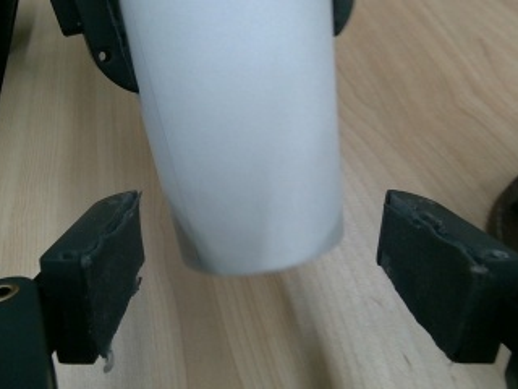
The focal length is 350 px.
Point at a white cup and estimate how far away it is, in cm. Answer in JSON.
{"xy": [232, 55], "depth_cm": 8.5}
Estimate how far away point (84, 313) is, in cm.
6.7
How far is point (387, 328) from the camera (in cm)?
15.2
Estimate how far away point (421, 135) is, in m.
0.20
